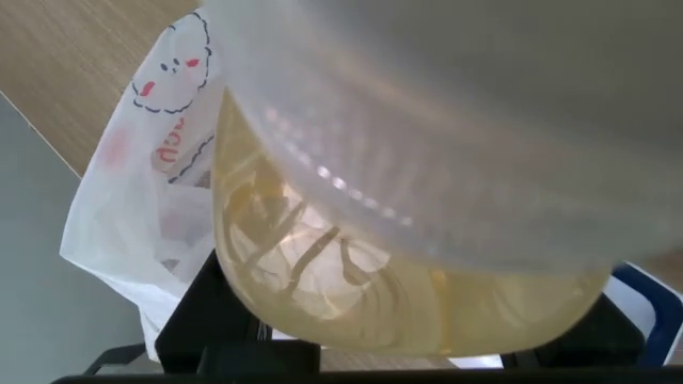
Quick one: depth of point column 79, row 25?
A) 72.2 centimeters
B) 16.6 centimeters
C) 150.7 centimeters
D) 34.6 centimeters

D

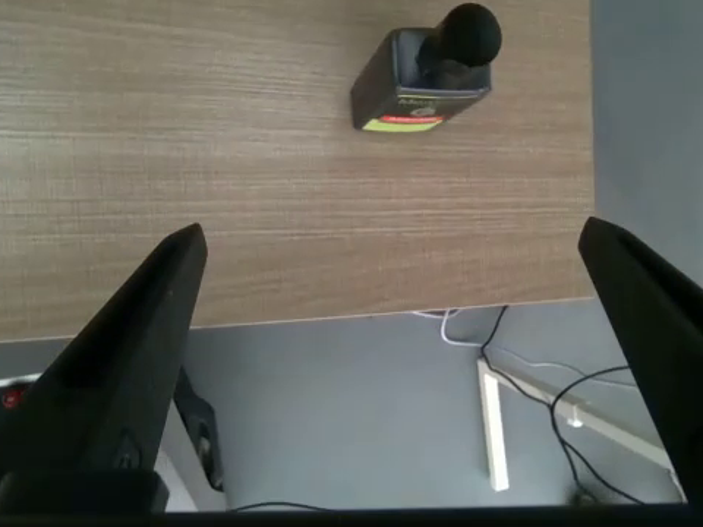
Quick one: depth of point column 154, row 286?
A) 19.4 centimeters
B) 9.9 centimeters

B

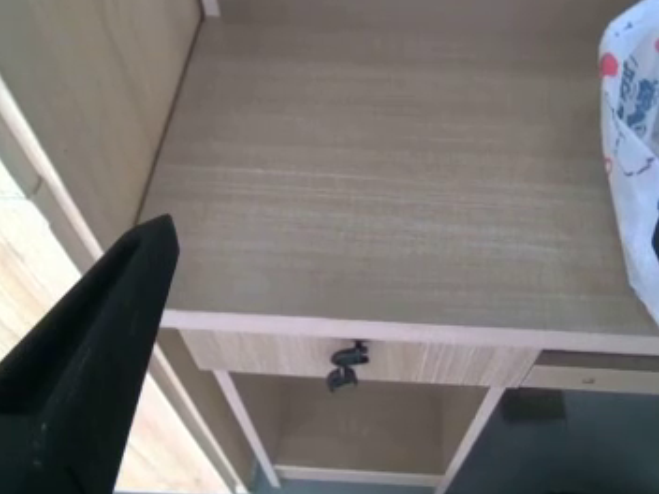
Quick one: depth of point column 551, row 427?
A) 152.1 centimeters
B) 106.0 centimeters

B

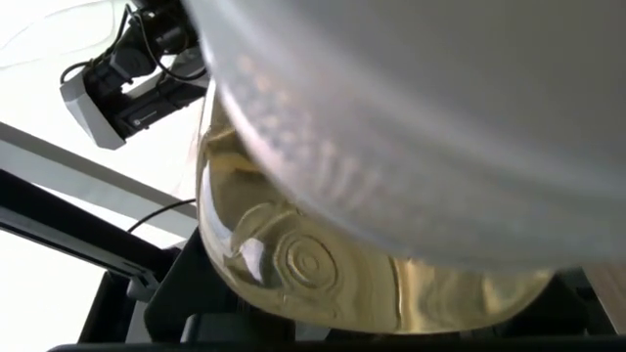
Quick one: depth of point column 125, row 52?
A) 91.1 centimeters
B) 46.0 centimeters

B

